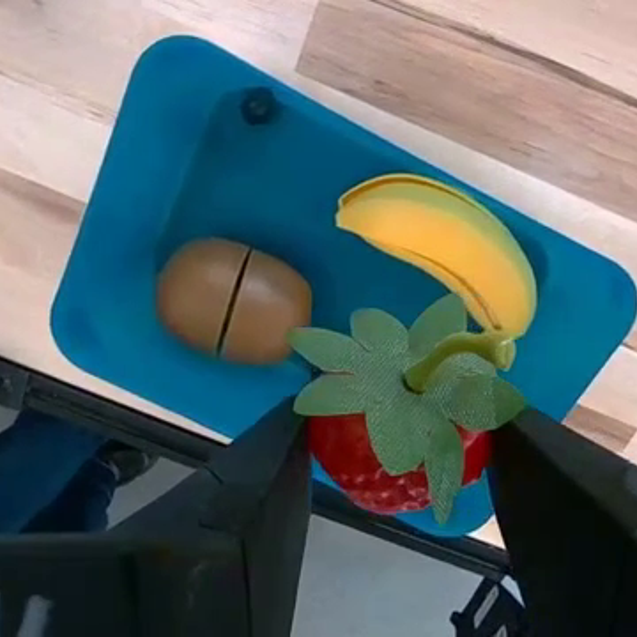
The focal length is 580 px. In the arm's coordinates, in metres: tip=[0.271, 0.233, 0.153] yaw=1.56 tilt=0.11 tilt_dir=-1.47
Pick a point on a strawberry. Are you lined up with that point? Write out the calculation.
Strawberry: pixel (388, 494)
Where the gripper would land: (406, 415)
Error right in the image: about -0.002 m
Error up in the image: about -0.004 m
Image right, in the arm's axes = (cos(yaw), sin(yaw)) = (cos(1.56), sin(1.56)) = (0.011, 1.000)
Image up, in the arm's axes = (-sin(yaw), cos(yaw)) = (-1.000, 0.011)
Move = error right * image right + error up * image up = -0.002 * (0.011, 1.000) + (-0.004) * (-1.000, 0.011) = (0.004, -0.002) m
Target = tip + move = (0.271, 0.233) + (0.004, -0.002) = (0.275, 0.231) m
Distance to move = sqrt(0.004^2 + (-0.002)^2) = 0.004 m
Lined up (within 0.02 m)? 0.004 < 0.02, so yes
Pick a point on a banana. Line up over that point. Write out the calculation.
Banana: pixel (404, 211)
Where the gripper would land: (406, 415)
Error right in the image: about -0.004 m
Error up in the image: about 0.014 m
Image right, in the arm's axes = (cos(yaw), sin(yaw)) = (cos(1.56), sin(1.56)) = (0.011, 1.000)
Image up, in the arm's axes = (-sin(yaw), cos(yaw)) = (-1.000, 0.011)
Move = error right * image right + error up * image up = -0.004 * (0.011, 1.000) + 0.014 * (-1.000, 0.011) = (-0.014, -0.004) m
Target = tip + move = (0.271, 0.233) + (-0.014, -0.004) = (0.257, 0.229) m
Distance to move = sqrt((-0.014)^2 + (-0.004)^2) = 0.015 m
Lined up before moving (within 0.02 m)? 0.015 < 0.02, so yes
